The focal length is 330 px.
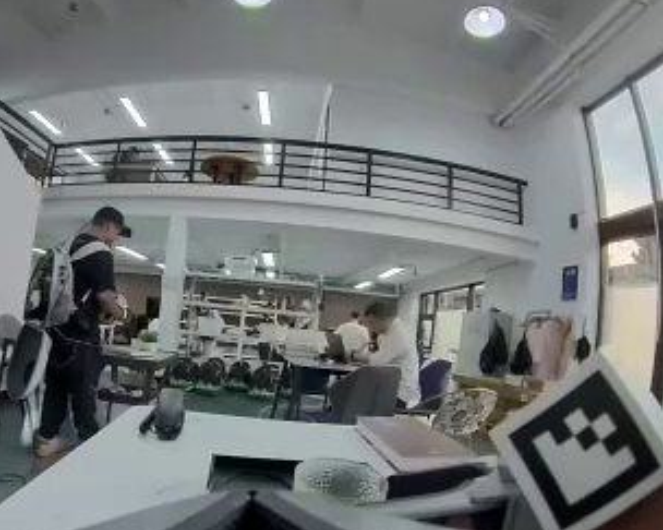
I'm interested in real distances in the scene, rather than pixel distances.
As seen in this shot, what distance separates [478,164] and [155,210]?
503.9 centimetres

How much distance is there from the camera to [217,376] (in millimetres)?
3480

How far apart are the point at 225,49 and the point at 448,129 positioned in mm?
3791

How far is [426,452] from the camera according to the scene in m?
0.539

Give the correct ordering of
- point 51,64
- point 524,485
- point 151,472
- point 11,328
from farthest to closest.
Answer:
point 51,64
point 11,328
point 151,472
point 524,485

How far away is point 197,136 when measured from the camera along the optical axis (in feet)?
15.564

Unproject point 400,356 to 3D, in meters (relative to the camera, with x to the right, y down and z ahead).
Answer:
(0.533, 0.670, 2.466)

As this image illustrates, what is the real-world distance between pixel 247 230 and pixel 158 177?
1.845m

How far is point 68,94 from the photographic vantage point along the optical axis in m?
5.081

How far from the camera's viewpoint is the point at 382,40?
506.5cm

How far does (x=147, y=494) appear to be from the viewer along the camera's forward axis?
28.9 centimetres

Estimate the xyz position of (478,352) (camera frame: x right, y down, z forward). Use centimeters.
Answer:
(240.9, 130.9, 522.1)

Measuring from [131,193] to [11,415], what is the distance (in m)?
3.341

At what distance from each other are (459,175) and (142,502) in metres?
5.823

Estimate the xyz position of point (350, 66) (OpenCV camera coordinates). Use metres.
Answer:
(0.412, -3.176, 5.205)

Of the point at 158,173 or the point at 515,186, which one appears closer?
the point at 158,173

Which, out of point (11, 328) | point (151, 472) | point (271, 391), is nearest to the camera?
point (151, 472)

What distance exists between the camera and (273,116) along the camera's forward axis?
22.963 feet

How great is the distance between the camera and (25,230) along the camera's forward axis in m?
2.260

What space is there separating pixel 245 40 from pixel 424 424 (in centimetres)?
595.1

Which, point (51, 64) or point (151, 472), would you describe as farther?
point (51, 64)

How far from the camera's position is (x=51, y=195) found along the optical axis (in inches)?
151.69

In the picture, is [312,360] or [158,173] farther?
[158,173]
